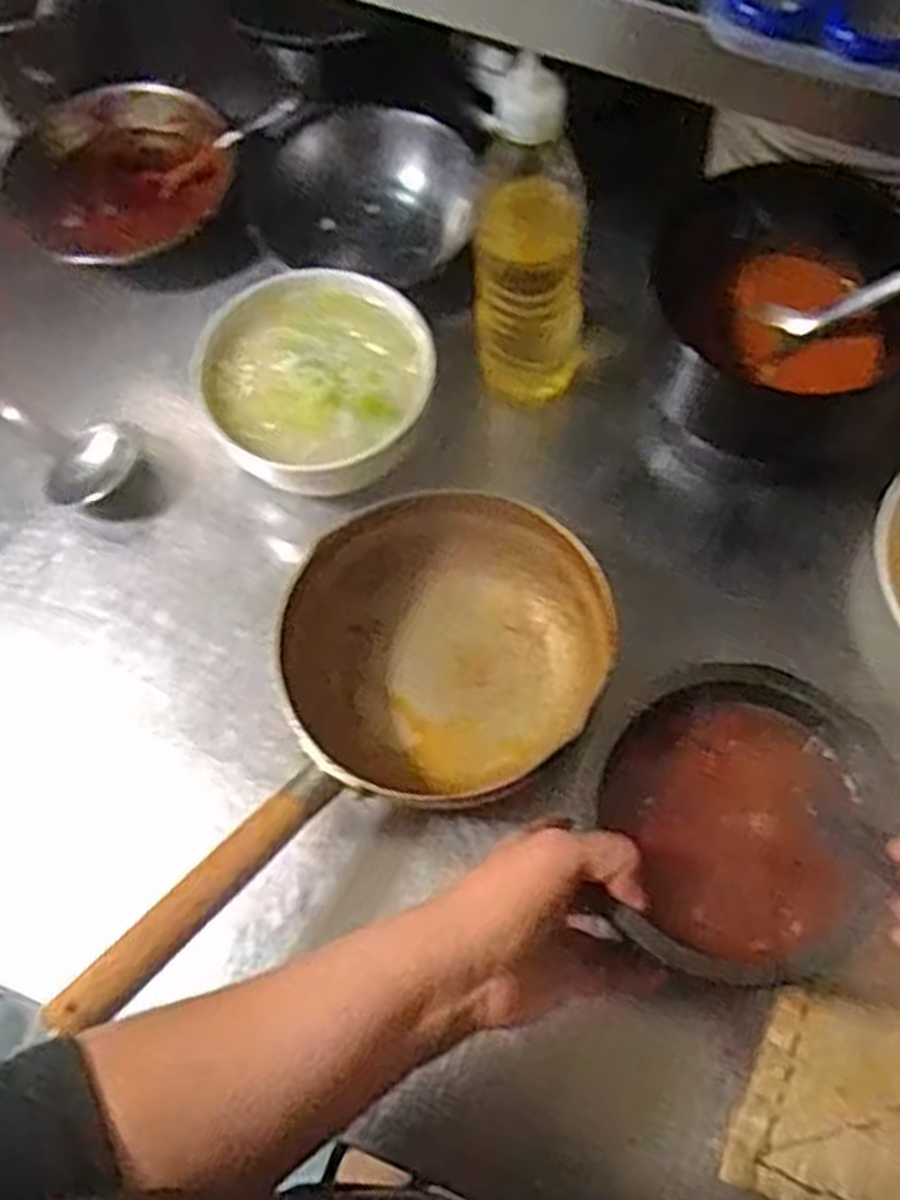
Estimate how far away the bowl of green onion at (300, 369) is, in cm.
67.2
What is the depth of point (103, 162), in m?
0.74
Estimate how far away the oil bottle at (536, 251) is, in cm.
62.0
